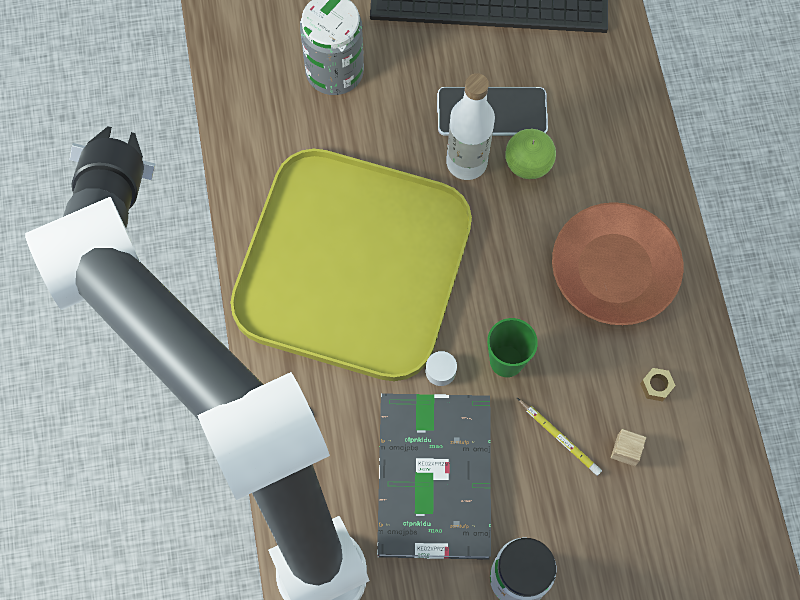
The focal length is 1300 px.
Please compute the straight-line distance between the block located at column 628, row 447 and the cylinder located at column 441, row 368.
[1] 0.42 m
[2] 0.27 m
[2] 0.27 m
How far does the camera sit from the block located at column 628, row 447?
[1] 1.00 m
[2] 1.71 m
[3] 2.90 m
[4] 4.94 m
[2] 1.71 m
Let me know the depth of the jar located at column 332, row 45.
[1] 1.04 m
[2] 1.78 m
[2] 1.78 m
Camera-wise, the cylinder located at column 441, row 368 or the surface at column 722, row 77, which is closer?
[1] the surface at column 722, row 77
[2] the cylinder located at column 441, row 368
[2] the cylinder located at column 441, row 368
